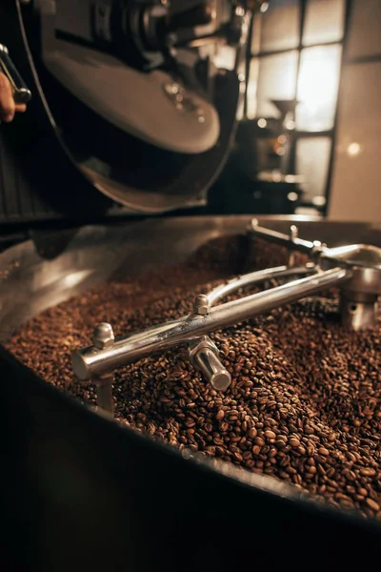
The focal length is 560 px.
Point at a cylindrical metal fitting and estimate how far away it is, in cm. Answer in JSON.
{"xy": [212, 369], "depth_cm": 52.4}
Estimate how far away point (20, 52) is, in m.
0.835
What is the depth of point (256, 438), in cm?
57.8
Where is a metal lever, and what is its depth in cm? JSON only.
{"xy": [197, 325], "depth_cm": 56.6}
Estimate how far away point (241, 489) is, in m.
0.401
